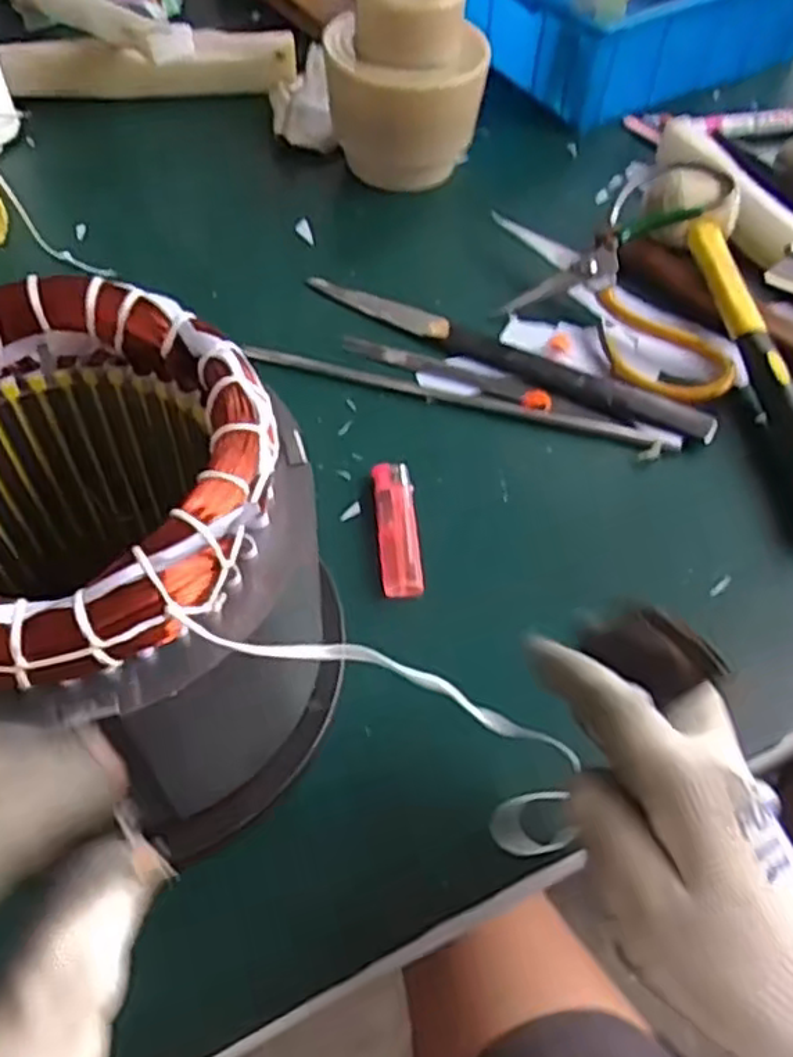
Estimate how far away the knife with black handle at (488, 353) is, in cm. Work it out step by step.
Edges: (311, 287), (713, 436)
True size ≈ 26.7 cm
Apparent size = √((713 - 311)² + (436 - 287)²) = 429 px
Focal length ≈ 830 px
Depth = focal length × true size / apparent size = 830 × 26.7 / 429 = 51.7 cm
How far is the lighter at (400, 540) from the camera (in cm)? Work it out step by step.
Edges: (389, 463), (404, 599)
True size ≈ 7.1 cm
Apparent size = √((404 - 389)² + (599 - 463)²) = 137 px
Depth = focal length × true size / apparent size = 830 × 7.1 / 137 = 43.0 cm
